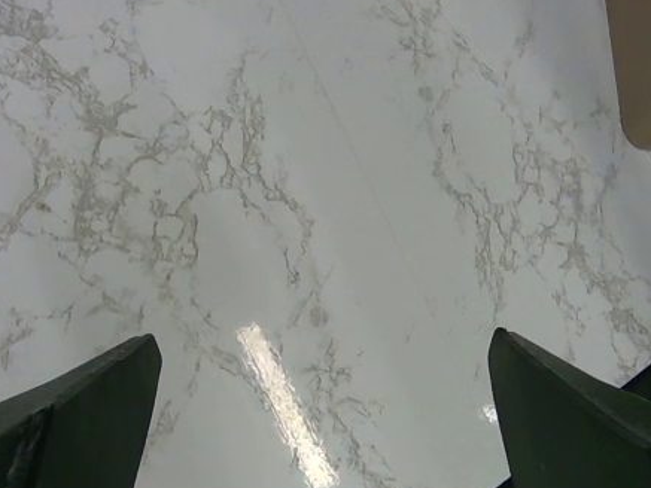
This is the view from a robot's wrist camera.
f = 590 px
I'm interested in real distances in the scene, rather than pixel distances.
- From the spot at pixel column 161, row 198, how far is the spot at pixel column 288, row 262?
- 8.8 centimetres
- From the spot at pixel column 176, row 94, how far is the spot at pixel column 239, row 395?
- 19.3 centimetres
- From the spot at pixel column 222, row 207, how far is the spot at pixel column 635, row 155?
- 38.5 centimetres
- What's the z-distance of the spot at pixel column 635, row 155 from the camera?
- 52.9 centimetres
